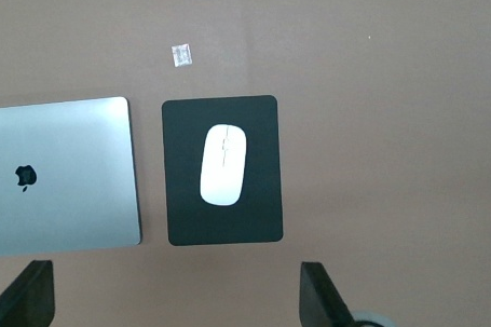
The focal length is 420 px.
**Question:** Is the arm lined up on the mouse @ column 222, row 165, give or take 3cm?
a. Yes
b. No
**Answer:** b.

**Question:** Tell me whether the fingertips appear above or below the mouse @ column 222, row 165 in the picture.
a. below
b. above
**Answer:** a.

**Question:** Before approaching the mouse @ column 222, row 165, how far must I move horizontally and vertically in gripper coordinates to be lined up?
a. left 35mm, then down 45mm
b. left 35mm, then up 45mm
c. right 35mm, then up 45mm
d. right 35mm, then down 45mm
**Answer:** d.

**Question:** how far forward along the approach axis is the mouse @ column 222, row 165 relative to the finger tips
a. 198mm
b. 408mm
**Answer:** b.

